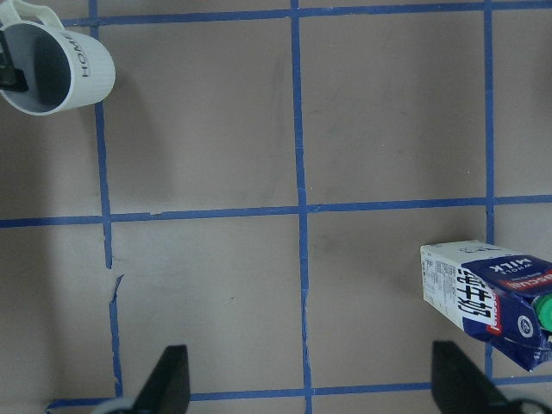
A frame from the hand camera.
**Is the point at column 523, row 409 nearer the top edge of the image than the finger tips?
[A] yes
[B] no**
B

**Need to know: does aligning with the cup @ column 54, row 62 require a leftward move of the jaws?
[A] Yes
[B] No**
A

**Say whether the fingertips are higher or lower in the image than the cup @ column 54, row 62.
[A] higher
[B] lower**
B

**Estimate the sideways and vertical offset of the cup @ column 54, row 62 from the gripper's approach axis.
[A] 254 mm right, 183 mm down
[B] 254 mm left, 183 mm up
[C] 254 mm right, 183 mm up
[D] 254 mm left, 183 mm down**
B

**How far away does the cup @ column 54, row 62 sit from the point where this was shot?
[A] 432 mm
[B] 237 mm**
A

